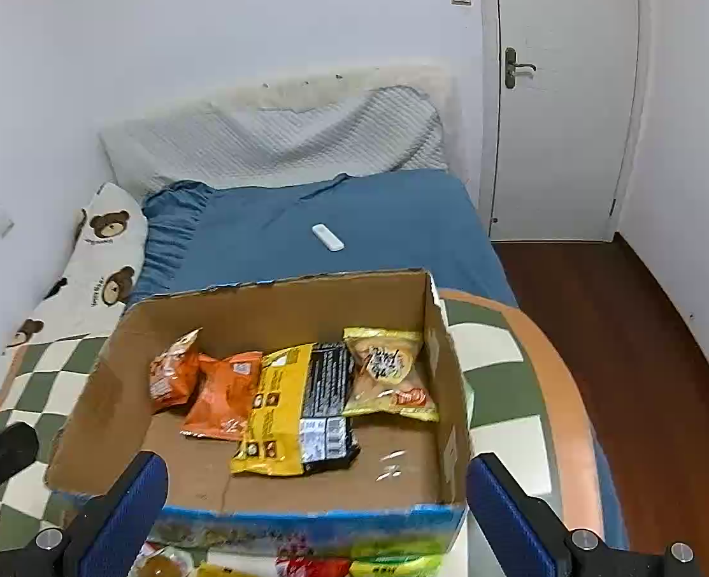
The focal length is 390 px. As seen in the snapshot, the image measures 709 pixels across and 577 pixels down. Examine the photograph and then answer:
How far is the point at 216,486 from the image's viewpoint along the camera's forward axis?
31.3 cm

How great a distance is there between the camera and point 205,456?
0.340 meters

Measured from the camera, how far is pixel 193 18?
45.81 inches

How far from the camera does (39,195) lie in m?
1.020

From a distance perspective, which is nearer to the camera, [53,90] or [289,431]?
[289,431]

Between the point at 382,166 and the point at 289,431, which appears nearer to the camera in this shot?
the point at 289,431

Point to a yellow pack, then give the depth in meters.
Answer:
(277,417), 0.339 meters

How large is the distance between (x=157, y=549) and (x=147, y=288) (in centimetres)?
100.1

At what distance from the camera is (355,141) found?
149.3cm

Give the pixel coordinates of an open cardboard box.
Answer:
(452,398)

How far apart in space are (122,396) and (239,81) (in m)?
1.404

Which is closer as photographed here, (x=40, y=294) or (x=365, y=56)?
(x=40, y=294)

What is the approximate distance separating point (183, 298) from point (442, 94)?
53.61 inches

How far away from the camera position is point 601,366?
4.297 ft

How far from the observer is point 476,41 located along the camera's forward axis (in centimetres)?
130.3

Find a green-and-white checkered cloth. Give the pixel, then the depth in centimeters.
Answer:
(497, 386), 35.8 centimeters

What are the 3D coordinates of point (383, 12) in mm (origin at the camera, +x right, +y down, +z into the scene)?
(142, -1061, 1230)

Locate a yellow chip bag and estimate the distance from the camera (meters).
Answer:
(385, 373), 0.361 meters

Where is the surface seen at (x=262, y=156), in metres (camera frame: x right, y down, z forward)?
(-0.353, -0.538, 1.494)

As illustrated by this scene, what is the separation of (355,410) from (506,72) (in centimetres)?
160.2

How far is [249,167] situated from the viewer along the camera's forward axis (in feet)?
4.970

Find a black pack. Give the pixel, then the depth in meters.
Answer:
(328,398), 0.350 meters

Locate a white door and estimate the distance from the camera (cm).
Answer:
(560,80), 138.1 cm
